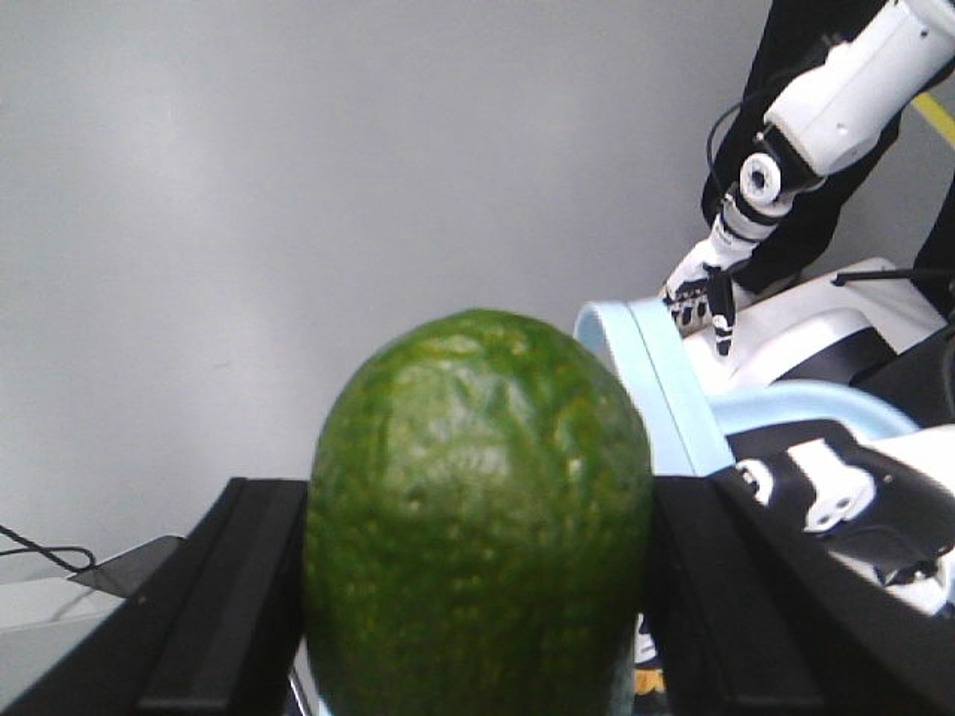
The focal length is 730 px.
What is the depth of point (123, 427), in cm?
118.6
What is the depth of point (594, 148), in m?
1.683
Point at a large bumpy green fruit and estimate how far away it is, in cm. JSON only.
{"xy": [479, 521], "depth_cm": 9.7}
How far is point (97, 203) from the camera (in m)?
1.494
